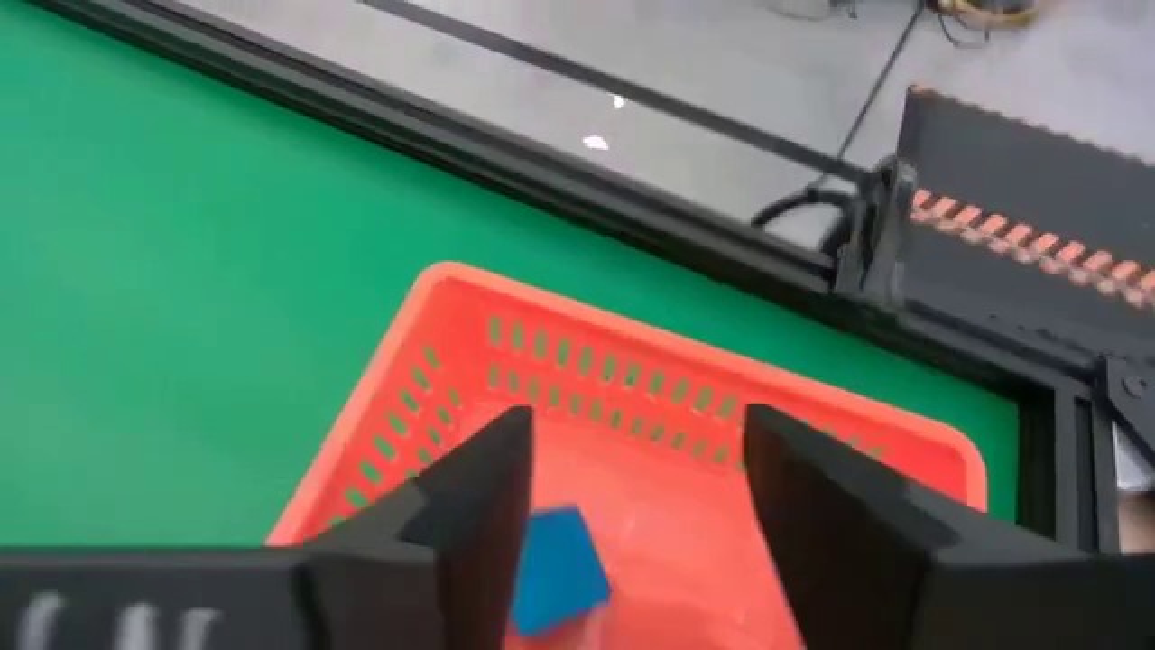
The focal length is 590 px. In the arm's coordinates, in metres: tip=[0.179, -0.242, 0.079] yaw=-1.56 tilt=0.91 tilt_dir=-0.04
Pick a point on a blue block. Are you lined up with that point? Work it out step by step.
Blue block: pixel (556, 564)
Going straight down, the gripper lands at: (592, 531)
Error right in the picture ≈ -0.011 m
Error up in the picture ≈ -0.013 m
Picture right, in the arm's axes = (cos(yaw), sin(yaw)) = (cos(-1.56), sin(-1.56)) = (0.011, -1.000)
Picture up, in the arm's axes = (-sin(yaw), cos(yaw)) = (1.000, 0.011)
Move = error right · picture right + error up · picture up = -0.011 · (0.011, -1.000) + (-0.013) · (1.000, 0.011) = (-0.013, 0.011) m
Target = tip + move = (0.179, -0.242) + (-0.013, 0.011) = (0.166, -0.231) m
Distance to move = √((-0.013)² + 0.011²) = 0.017 m
Lined up (within 0.02 m)? 0.017 < 0.02, so yes
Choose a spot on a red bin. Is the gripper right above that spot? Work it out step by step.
Red bin: pixel (452, 390)
Going straight down, the gripper lands at: (592, 531)
Error right in the picture ≈ -0.045 m
Error up in the picture ≈ 0.036 m
Picture right, in the arm's axes = (cos(yaw), sin(yaw)) = (cos(-1.56), sin(-1.56)) = (0.011, -1.000)
Picture up, in the arm's axes = (-sin(yaw), cos(yaw)) = (1.000, 0.011)
Move = error right · picture right + error up · picture up = -0.045 · (0.011, -1.000) + 0.036 · (1.000, 0.011) = (0.036, 0.045) m
Target = tip + move = (0.179, -0.242) + (0.036, 0.045) = (0.215, -0.197) m
Distance to move = √(0.036² + 0.045²) = 0.058 m
Lined up (within 0.02 m)? 0.058 ≥ 0.02, so no
